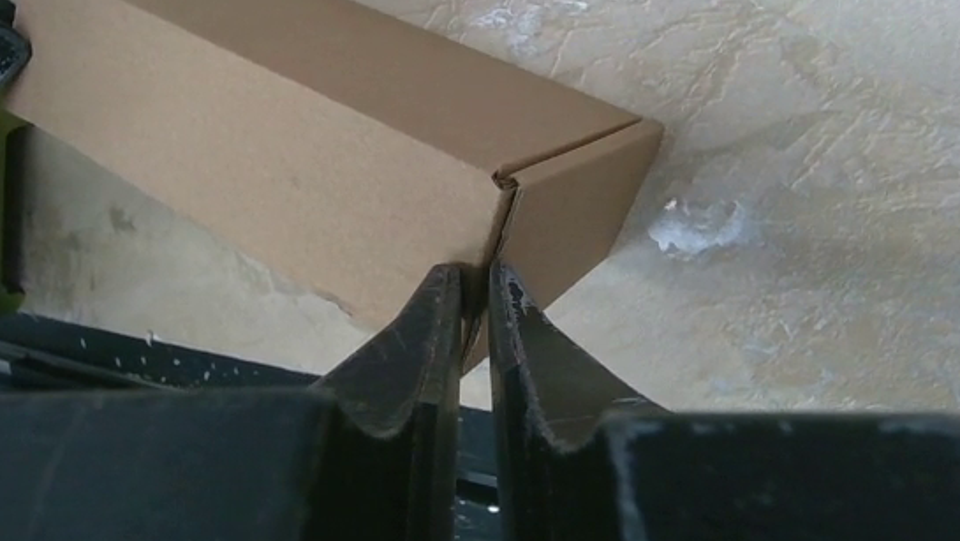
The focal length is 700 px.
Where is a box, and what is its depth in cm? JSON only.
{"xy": [356, 148], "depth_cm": 15.3}
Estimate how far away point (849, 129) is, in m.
0.186
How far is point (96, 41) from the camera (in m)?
0.193
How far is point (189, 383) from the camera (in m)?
0.383
